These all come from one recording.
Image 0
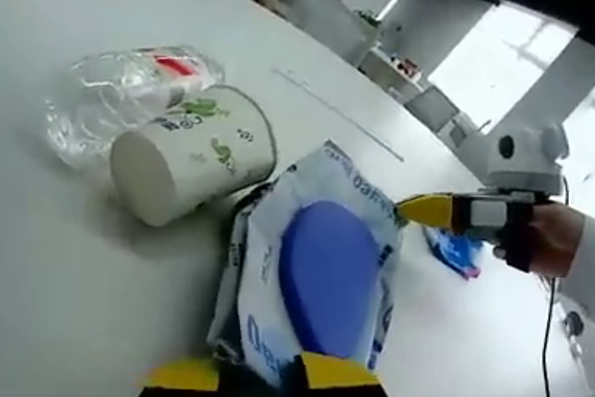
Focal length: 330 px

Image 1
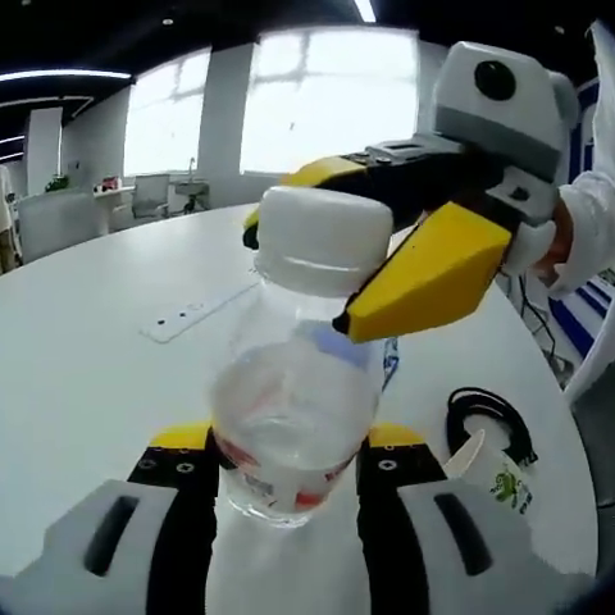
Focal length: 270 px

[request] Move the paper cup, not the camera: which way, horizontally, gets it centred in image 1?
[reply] left
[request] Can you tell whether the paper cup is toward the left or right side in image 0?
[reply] left
